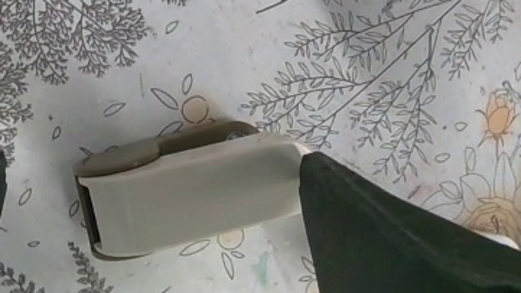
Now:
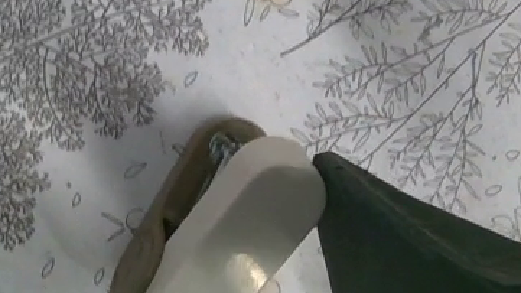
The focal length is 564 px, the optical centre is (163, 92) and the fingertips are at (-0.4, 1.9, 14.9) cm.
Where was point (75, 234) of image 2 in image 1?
[53, 166]
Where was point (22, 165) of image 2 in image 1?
[6, 94]
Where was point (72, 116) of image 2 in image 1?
[58, 51]
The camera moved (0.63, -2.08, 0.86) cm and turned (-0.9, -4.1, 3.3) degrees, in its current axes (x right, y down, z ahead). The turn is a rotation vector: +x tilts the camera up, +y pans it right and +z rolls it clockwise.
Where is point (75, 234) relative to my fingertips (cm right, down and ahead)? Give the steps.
Match in image 1: (53, 166)
Lens distortion: small
Corrected for the turn = (53, 166) rotated by (0.9, 4.1, -3.3) degrees = (99, 161)
Parallax in y = 161 − 234 = -73 px
Pixels from centre = 161 − 92 = 69 px
Depth = (focal length × move down − pixels from centre × move ahead) / parallax = (564 × (-2.08) − 69 × 0.86) / (-73) = (-1173.12 − 59.34) / (-73) = -1232.46 / (-73) = 16.9 cm
Right of the camera = (x − centre x) × depth / focal length = (75 − 163) × 16.9 / 564 = -2.6 cm
Down from the camera = (y − centre y) × depth / focal length = (234 − 92) × 16.9 / 564 = 4.3 cm
Offset = (right, down, depth) − fingertips = (-2.6, 4.3, 16.9) − (-0.4, 1.9, 14.9) = (-2.2, 2.4, 2.0) cm
Between the fingers? no
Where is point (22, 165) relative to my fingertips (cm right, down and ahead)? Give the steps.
Match in image 1: (6, 94)
Lens distortion: small
Corrected for the turn = (6, 94) rotated by (0.9, 4.1, -3.3) degrees = (49, 93)
Parallax in y = 93 − 165 = -72 px
Pixels from centre = 93 − 92 = 1 px
Depth = (focal length × move down − pixels from centre × move ahead) / parallax = (564 × (-2.08) − 1 × 0.86) / (-72) = (-1173.12 − 0.86) / (-72) = -1173.98 / (-72) = 16.3 cm
Right of the camera = (x − centre x) × depth / focal length = (22 − 163) × 16.3 / 564 = -4.1 cm
Down from the camera = (y − centre y) × depth / focal length = (165 − 92) × 16.3 / 564 = 2.1 cm
Offset = (right, down, depth) − fingertips = (-4.1, 2.1, 16.3) − (-0.4, 1.9, 14.9) = (-3.7, 0.2, 1.4) cm
Between the fingers? maybe
